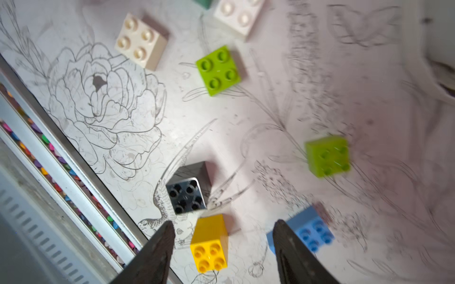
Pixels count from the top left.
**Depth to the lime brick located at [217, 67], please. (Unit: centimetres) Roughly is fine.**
14 cm

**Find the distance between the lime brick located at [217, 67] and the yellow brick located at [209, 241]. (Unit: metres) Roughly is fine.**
0.15 m

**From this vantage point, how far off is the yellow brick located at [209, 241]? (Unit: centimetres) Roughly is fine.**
16 cm

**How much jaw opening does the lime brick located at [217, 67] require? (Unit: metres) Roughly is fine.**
0.03 m

